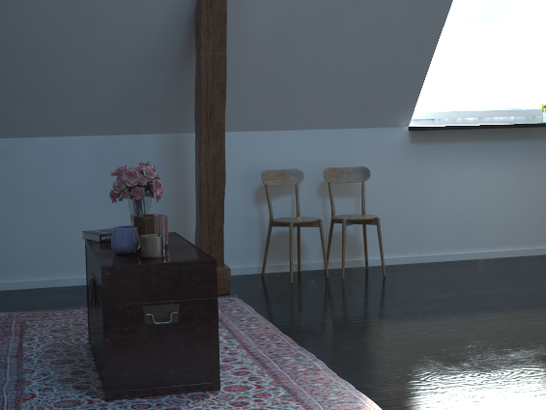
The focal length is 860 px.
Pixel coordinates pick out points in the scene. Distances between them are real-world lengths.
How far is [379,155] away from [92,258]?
2897mm

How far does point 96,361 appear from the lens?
11.5 feet

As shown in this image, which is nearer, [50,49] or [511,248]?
[50,49]

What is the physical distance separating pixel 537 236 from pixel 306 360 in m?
3.30

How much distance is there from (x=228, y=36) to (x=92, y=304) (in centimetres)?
210

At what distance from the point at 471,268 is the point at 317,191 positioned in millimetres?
1137

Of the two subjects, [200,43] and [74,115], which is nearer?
[200,43]

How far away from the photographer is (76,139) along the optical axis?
5358 millimetres

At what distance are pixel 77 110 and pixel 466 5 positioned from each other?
1827 cm

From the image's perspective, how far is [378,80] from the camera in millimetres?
5608

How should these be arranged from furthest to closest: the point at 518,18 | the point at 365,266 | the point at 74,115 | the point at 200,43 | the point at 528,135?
the point at 518,18
the point at 528,135
the point at 365,266
the point at 74,115
the point at 200,43

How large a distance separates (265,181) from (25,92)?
1.60 metres

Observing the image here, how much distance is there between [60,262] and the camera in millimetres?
5391

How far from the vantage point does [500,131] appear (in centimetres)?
617

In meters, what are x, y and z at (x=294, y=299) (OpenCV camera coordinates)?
(0.12, 0.53, 4.88)

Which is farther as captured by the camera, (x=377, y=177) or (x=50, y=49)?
(x=377, y=177)

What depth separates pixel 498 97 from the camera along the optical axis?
72.1ft

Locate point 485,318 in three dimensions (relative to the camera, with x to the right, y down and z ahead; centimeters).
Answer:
(105, 56, 432)

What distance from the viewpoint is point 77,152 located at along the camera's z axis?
5.37 meters

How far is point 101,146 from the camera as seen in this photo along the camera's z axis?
5.41m

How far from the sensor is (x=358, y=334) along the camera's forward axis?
404 centimetres

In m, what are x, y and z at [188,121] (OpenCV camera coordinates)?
(-0.54, -0.54, 5.48)

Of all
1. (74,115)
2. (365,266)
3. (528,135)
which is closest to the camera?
(74,115)
